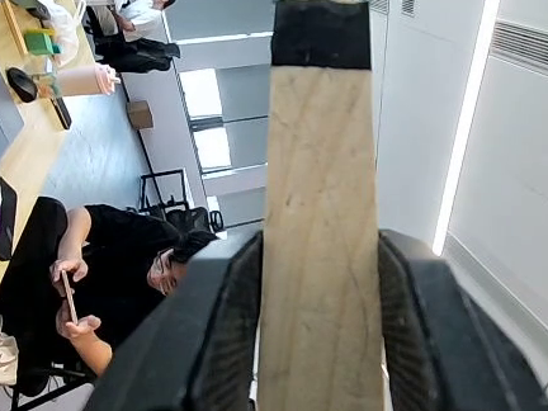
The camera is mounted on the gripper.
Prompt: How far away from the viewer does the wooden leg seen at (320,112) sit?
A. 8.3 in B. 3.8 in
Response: B.

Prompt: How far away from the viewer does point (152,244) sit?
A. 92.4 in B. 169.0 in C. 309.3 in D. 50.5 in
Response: D.

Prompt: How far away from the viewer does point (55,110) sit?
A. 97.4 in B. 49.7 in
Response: B.

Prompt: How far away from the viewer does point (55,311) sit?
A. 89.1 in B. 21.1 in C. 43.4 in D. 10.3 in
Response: C.

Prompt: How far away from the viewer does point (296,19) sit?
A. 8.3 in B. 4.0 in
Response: B.

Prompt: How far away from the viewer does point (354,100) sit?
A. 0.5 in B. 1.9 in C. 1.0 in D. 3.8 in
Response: D.

